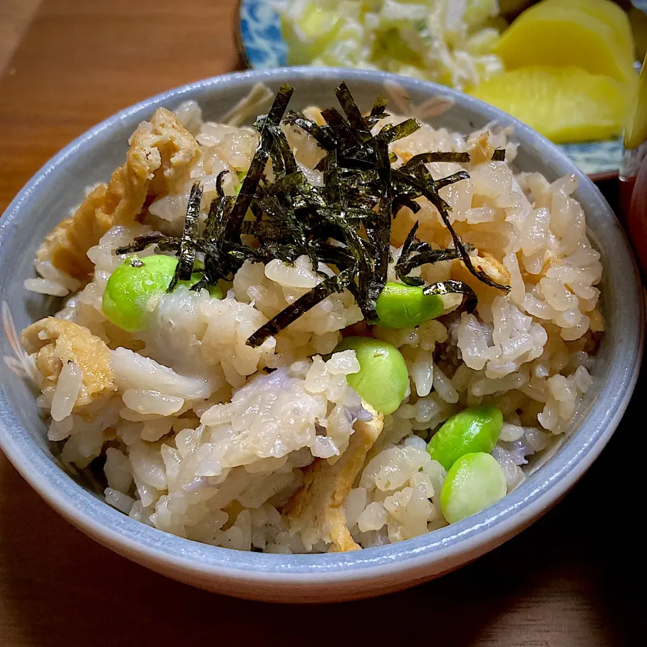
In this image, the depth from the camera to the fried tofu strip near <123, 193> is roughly 7.4 in.
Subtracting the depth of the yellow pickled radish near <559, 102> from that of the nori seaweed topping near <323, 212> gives -3.1 in.
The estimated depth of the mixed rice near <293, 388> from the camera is 6.6 in.
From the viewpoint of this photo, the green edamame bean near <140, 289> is 6.9 in away.
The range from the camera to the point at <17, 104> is 11.4 in.
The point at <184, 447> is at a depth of 6.7 in.
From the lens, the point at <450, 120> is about 8.7 in away.
